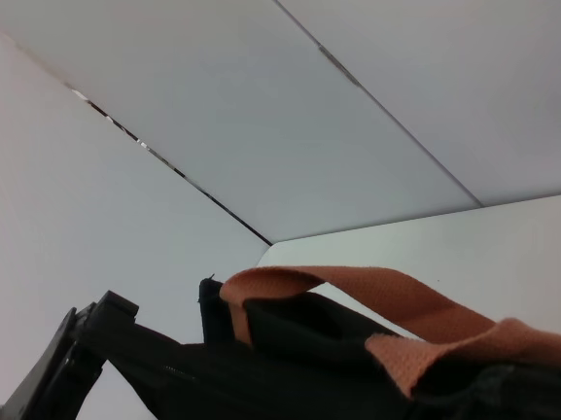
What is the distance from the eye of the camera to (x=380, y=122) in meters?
0.549

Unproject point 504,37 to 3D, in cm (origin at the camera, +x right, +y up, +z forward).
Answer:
(15.0, 11.5, 39.8)

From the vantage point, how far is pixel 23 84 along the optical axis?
30.54 inches

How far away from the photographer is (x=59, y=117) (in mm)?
795

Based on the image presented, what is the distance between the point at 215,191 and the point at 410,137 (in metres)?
0.373

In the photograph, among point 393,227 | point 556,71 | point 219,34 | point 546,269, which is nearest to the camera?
point 556,71

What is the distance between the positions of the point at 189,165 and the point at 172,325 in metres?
0.229

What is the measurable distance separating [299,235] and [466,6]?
0.486m

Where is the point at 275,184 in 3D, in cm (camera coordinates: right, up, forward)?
(-0.6, 3.3, 74.8)

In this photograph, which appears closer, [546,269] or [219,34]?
[546,269]

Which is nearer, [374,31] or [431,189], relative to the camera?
[374,31]

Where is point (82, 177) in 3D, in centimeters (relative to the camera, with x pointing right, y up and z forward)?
(-26.8, 4.4, 80.2)

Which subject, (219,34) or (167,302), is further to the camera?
(167,302)

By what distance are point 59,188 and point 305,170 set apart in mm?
337

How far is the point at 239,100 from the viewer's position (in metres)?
0.635

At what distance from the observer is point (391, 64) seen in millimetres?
477

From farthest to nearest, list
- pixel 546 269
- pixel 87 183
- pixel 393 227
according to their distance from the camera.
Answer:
1. pixel 87 183
2. pixel 393 227
3. pixel 546 269

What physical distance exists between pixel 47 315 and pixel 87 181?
0.184 m

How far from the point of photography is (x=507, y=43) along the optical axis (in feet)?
1.315

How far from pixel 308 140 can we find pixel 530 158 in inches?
9.02

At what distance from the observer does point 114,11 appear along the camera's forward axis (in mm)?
615

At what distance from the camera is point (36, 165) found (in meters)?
0.774

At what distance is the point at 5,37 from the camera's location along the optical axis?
2.537 feet
